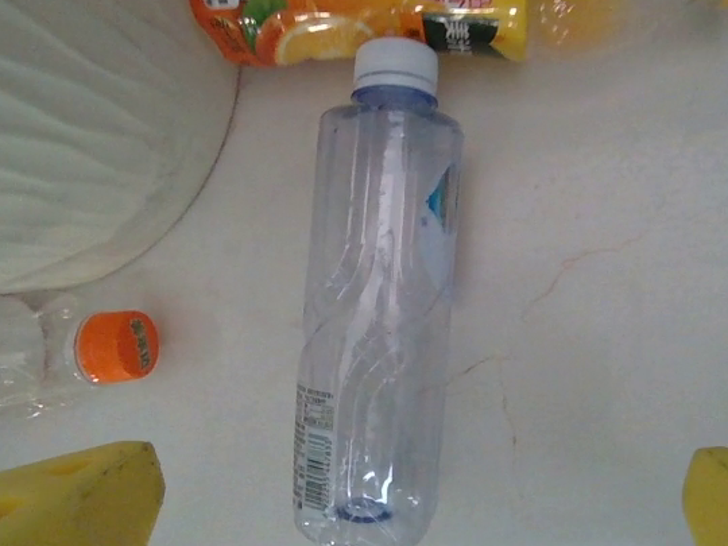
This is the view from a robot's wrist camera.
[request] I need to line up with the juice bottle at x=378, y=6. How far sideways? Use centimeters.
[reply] 1.6 cm to the left
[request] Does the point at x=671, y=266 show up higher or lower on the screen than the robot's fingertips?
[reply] higher
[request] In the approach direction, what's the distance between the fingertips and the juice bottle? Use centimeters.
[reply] 13.6 cm
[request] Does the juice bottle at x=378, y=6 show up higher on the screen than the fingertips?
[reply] yes
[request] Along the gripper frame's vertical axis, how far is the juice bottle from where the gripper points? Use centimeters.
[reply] 7.6 cm up
